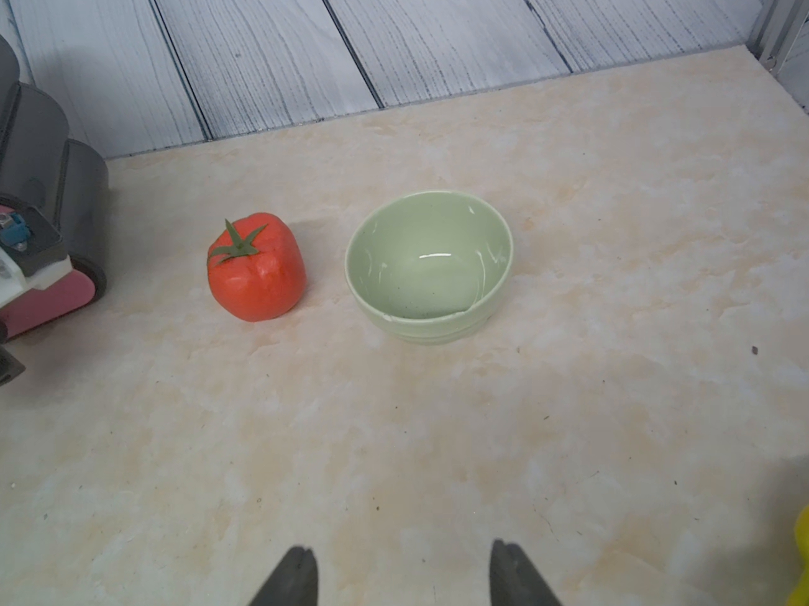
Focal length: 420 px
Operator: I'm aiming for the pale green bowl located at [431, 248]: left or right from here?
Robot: The side of the gripper that the pale green bowl located at [431, 248] is on is the right.
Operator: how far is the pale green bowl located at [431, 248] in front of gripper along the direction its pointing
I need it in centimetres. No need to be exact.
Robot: Measured along the approach axis, the fingertips are short of the pale green bowl located at [431, 248] by 25 centimetres.
